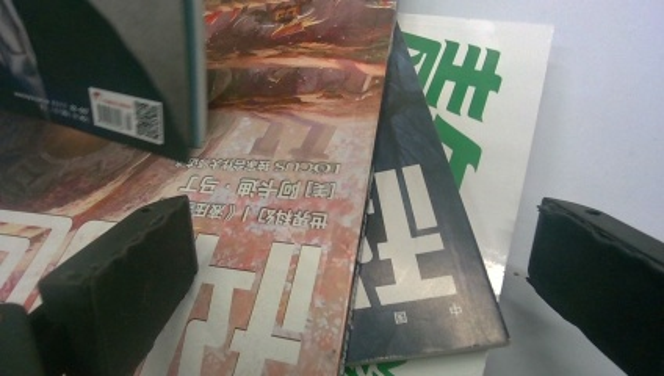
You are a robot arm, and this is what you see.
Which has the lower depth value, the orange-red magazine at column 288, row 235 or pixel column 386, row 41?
The orange-red magazine at column 288, row 235.
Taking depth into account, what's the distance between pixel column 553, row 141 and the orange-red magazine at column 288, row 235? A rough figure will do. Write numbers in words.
Four inches.
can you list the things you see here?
a few overlapping magazines or books with chinese text, a white one with green lettering, and two black gripper fingers on a pale surface.
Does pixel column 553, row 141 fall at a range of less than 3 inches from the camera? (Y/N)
N.
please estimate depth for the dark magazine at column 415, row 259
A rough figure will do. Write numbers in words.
Four inches.
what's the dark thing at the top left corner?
a book or magazine with a barcode
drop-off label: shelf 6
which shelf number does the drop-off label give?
shelf 6
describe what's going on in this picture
a robot gripper's black fingers are poised over a loose pile of printed magazines or books lying on a light surface.
